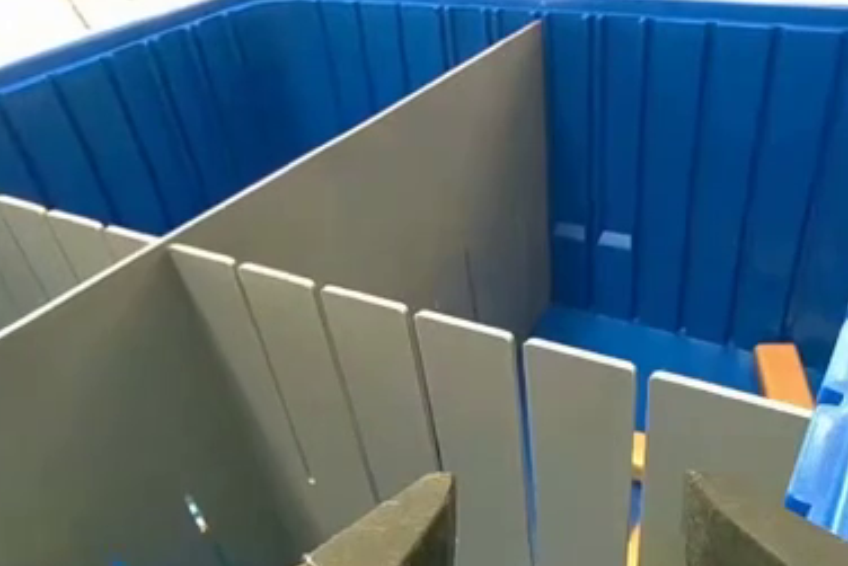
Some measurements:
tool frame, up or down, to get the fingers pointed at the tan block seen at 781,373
Down.
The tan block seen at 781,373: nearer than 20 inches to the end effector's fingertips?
Yes.
